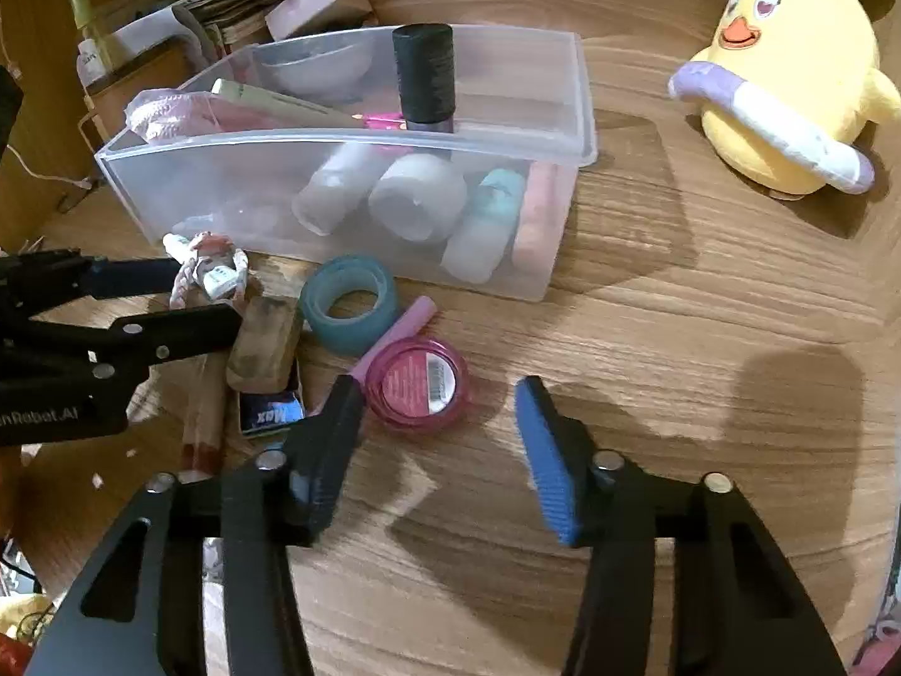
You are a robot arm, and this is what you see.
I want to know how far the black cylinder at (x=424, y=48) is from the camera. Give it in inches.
It's 5.3 in away.
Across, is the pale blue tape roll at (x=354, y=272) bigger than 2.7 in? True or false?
False
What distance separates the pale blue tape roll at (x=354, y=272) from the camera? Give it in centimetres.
The camera is 15.9 cm from the pale blue tape roll at (x=354, y=272).
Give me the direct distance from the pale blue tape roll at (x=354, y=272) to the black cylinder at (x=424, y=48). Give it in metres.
Estimated: 0.098 m.
